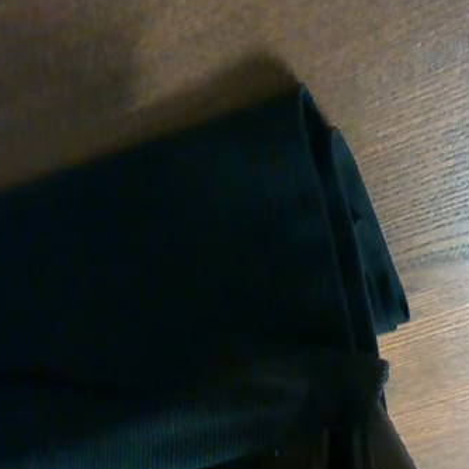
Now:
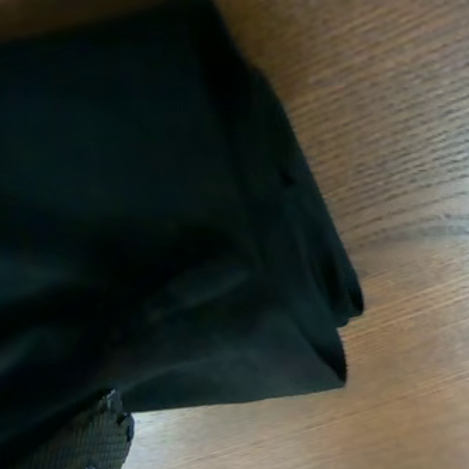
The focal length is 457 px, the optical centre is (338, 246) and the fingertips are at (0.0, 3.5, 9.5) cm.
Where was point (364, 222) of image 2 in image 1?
[416, 246]
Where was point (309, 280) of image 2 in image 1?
[369, 291]
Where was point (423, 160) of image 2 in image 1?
[466, 197]
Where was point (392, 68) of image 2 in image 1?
[443, 127]
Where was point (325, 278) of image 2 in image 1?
[379, 289]
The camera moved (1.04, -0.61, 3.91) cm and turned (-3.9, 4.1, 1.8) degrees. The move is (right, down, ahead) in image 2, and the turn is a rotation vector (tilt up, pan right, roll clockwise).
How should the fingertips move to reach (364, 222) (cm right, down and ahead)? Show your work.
In image 1: (416, 246)
Lens distortion: small
With the camera's turn undone = (416, 246) rotated by (3.9, -4.1, -1.8) degrees = (382, 213)
Shift in x = 382 - 364 = 18 px
Pixels from centre = 382 - 338 = 44 px
Depth = (focal length × move right - pixels from centre × move ahead) / shift = (457 × 1.04 - 44 × 3.91) / 18 = (475.28 - 172.04) / 18 = 303.24 / 18 = 16.8 cm
Right of the camera = (x - centre x) × depth / focal length = (364 - 338) × 16.8 / 457 = 1.0 cm
Down from the camera = (y - centre y) × depth / focal length = (222 - 246) × 16.8 / 457 = -0.9 cm
From the fingertips = (right, down, depth) - fingertips = (1.0, -0.9, 16.8) - (0.0, 3.5, 9.5) = (1.0, -4.4, 7.3) cm
If I closed now, would that point be between the fingertips? no
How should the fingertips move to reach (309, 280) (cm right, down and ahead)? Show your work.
In image 1: (369, 291)
Lens distortion: small
With the camera's turn undone = (369, 291) rotated by (3.9, -4.1, -1.8) degrees = (337, 259)
Shift in x = 337 - 309 = 28 px
Pixels from centre = 337 - 338 = -1 px
Depth = (focal length × move right - pixels from centre × move ahead) / shift = (457 × 1.04 - (-1) × 3.91) / 28 = (475.28 - (-3.91)) / 28 = 479.19 / 28 = 17.1 cm
Right of the camera = (x - centre x) × depth / focal length = (309 - 338) × 17.1 / 457 = -1.1 cm
Down from the camera = (y - centre y) × depth / focal length = (280 - 246) × 17.1 / 457 = 1.3 cm
From the fingertips = (right, down, depth) - fingertips = (-1.1, 1.3, 17.1) - (0.0, 3.5, 9.5) = (-1.1, -2.2, 7.6) cm
If I closed now, would that point be between the fingertips? no
